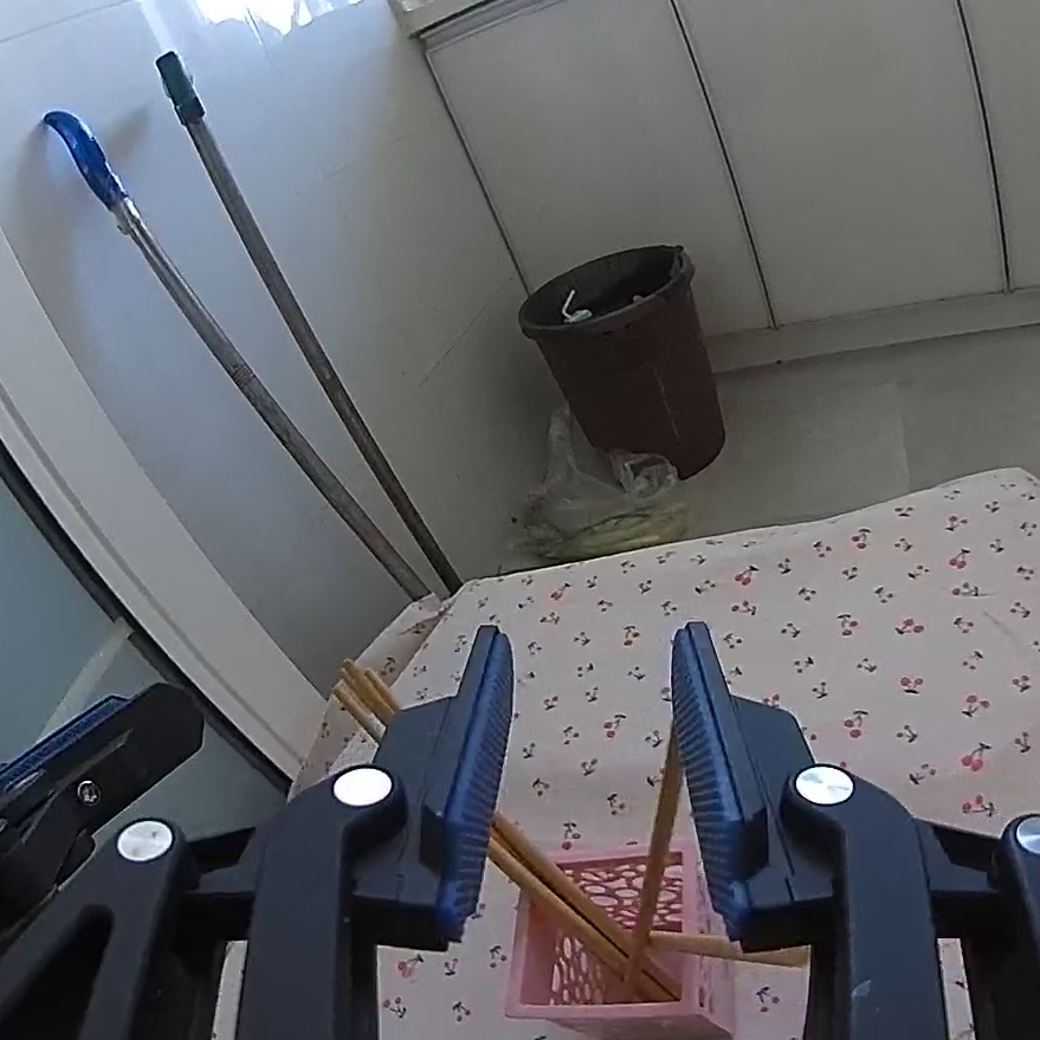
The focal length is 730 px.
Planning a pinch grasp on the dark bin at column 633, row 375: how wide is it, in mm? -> 215 mm wide.
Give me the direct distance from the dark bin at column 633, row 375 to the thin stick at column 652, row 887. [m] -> My estimate is 0.793 m.
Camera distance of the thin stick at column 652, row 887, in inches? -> The camera is 9.5 in from the thin stick at column 652, row 887.
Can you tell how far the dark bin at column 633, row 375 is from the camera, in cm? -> I'd say 98.0 cm.
